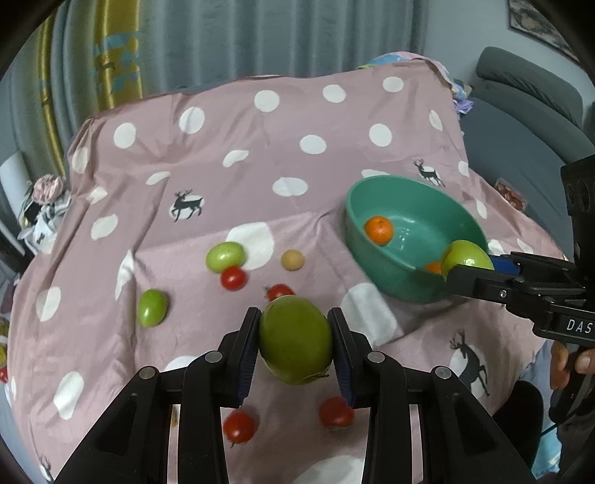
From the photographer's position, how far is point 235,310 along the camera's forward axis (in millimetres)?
249

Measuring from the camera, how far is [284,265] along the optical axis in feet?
0.936

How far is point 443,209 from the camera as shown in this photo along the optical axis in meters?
0.312

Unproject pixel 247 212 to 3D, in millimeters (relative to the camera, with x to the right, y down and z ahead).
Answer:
(-80, -69, 370)

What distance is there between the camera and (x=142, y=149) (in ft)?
1.459

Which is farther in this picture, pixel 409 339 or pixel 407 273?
pixel 407 273

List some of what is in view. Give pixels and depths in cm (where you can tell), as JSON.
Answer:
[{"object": "grey sofa", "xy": [528, 112]}, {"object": "small tan fruit", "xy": [293, 260], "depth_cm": 28.1}, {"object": "pink spotted cloth", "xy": [238, 156], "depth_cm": 49.8}, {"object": "green mango", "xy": [296, 341], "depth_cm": 9.0}, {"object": "bowl", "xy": [446, 209], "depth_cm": 30.8}]

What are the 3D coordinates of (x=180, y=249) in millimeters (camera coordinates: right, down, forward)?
(-153, -6, 278)

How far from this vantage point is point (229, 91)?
1.552 feet

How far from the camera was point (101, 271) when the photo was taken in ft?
0.870

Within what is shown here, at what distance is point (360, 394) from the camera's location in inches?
2.53

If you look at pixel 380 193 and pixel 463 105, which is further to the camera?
pixel 463 105

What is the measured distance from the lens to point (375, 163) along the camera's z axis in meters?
0.526

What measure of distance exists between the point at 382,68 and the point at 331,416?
84.2 cm

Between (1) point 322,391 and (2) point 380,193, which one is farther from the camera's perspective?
(2) point 380,193

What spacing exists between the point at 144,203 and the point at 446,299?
54.5 centimetres

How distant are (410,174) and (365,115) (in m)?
0.213

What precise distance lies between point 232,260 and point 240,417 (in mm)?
179
